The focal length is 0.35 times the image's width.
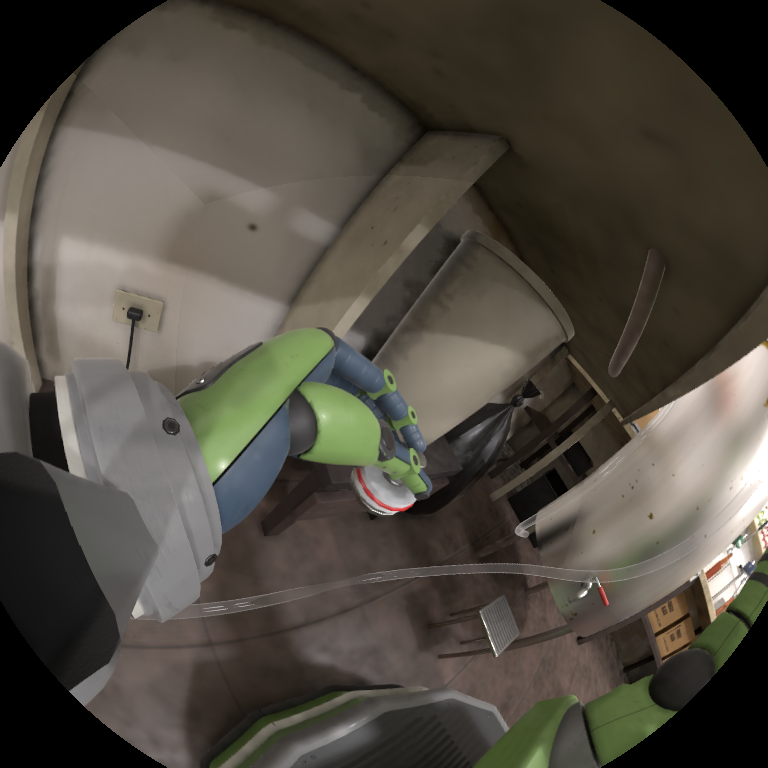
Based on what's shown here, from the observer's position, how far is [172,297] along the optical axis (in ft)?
1.272

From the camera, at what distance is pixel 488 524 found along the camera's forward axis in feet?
3.848

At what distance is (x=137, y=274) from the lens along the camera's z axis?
1.029 ft

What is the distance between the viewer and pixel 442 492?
825 mm

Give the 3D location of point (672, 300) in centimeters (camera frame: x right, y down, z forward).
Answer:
(37.2, -10.8, 18.2)

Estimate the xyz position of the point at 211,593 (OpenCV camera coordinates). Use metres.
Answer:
(-0.359, 0.436, 0.346)

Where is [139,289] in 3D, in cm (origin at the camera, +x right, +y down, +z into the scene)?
(-47.3, -18.3, 33.5)

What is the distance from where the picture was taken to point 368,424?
10.2 centimetres

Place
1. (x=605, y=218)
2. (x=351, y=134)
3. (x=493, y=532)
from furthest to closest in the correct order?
(x=493, y=532) → (x=351, y=134) → (x=605, y=218)

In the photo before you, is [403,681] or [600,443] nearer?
[403,681]

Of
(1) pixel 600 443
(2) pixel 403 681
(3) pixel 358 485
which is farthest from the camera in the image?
(1) pixel 600 443

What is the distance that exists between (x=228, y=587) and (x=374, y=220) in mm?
769

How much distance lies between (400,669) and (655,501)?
82.1 cm

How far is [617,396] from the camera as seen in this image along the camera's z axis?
833mm

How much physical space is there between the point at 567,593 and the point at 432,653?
0.437 m

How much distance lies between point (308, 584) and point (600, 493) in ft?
2.872

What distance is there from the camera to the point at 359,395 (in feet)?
0.613

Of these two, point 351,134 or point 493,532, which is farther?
point 493,532

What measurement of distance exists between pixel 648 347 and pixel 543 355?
0.241m

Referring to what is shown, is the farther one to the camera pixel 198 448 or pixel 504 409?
pixel 504 409

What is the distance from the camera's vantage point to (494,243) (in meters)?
0.363

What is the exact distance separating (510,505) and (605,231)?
1685 mm

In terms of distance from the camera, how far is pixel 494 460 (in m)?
0.830
